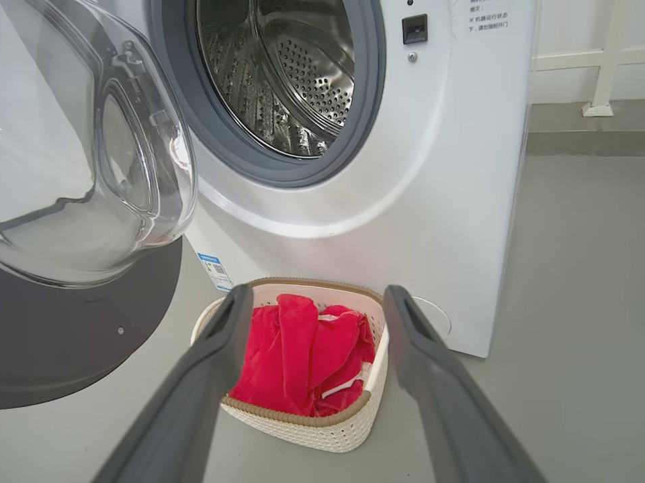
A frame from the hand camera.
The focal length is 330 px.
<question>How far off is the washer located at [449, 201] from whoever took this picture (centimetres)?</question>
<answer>38.0</answer>
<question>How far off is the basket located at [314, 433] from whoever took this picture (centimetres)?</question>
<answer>38.5</answer>
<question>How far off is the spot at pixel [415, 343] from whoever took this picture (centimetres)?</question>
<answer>7.9</answer>
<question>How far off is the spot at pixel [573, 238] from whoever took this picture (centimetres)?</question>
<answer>71.9</answer>
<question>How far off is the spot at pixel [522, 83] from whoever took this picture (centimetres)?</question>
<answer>28.9</answer>
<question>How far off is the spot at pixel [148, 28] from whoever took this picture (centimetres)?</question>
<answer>44.5</answer>
